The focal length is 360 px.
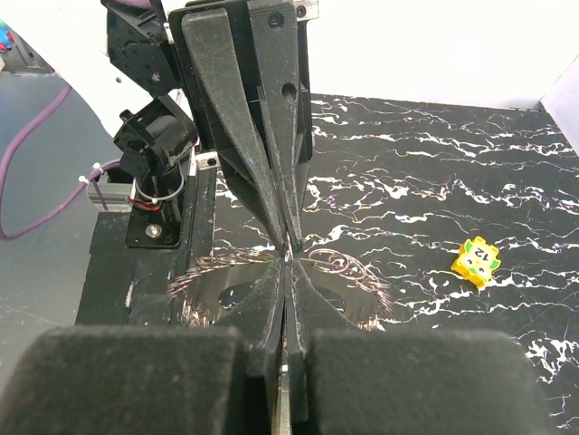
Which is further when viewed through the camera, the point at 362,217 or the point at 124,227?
the point at 362,217

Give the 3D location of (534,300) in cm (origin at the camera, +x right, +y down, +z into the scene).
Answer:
(35.0, 11.4, 50.3)

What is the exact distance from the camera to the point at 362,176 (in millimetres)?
588

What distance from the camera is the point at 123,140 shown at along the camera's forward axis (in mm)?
400

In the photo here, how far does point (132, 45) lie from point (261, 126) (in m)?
0.175

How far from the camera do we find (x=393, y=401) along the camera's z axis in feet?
0.096

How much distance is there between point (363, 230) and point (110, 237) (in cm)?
35.1

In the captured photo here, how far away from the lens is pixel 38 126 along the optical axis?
549mm

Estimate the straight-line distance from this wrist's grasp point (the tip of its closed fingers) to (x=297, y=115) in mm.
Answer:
79

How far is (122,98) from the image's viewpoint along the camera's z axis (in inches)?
15.04

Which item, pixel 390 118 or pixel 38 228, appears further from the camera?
pixel 390 118

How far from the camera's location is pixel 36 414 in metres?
0.029

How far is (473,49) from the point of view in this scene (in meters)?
0.690

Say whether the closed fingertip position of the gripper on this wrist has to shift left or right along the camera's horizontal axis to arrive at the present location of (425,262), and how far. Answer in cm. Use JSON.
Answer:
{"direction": "right", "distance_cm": 19.8}

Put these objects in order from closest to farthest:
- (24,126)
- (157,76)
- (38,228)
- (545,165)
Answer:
(157,76)
(38,228)
(24,126)
(545,165)

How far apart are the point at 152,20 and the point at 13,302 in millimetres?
352

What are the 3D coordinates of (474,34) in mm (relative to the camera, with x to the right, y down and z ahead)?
(350, -353, 665)

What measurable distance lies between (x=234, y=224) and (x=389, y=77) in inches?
18.61

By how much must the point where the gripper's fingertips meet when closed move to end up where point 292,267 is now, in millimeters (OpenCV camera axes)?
(2, -3, -18)

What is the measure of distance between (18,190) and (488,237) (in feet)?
2.285

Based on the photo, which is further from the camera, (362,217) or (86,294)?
(362,217)

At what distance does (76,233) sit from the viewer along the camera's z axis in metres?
0.464

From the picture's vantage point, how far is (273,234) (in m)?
0.179

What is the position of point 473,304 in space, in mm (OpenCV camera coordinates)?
(253, 115, 486)

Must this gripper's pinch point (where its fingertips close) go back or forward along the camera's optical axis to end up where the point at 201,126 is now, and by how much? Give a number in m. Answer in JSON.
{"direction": "forward", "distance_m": 0.066}

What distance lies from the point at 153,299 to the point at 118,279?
0.051 m

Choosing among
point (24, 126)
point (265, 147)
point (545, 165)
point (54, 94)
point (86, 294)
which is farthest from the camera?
point (545, 165)
